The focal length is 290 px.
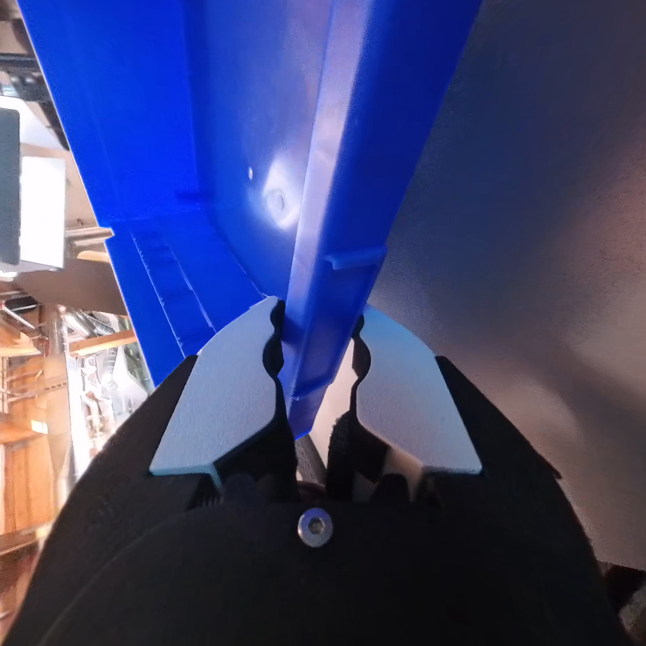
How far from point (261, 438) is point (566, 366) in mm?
102

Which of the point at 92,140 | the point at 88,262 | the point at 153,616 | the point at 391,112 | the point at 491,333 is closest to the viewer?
the point at 153,616

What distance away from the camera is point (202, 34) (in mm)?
205

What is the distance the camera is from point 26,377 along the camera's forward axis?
4.09 metres

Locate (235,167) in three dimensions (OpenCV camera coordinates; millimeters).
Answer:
(-68, -120, 227)

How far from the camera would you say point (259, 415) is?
0.07 m

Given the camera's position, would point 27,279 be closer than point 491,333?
No

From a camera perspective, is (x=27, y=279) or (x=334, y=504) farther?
(x=27, y=279)

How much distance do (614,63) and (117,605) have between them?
0.15 m

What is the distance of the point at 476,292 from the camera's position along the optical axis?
4.83 inches

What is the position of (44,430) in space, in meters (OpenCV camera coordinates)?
(-3.698, 1.433, 3.832)

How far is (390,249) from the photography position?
16.3 cm

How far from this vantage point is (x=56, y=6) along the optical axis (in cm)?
19.2

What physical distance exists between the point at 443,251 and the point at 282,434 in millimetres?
105

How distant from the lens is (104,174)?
0.26 m

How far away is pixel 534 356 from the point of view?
10.8 centimetres

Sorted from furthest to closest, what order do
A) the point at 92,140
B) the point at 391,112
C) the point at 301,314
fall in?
the point at 92,140 > the point at 301,314 > the point at 391,112

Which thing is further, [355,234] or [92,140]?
[92,140]

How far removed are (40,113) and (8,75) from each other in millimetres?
66

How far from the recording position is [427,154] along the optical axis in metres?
0.13

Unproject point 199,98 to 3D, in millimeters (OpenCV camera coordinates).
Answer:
(-102, -185, 242)

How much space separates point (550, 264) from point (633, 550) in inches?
3.77

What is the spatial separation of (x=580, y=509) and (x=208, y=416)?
0.439 feet
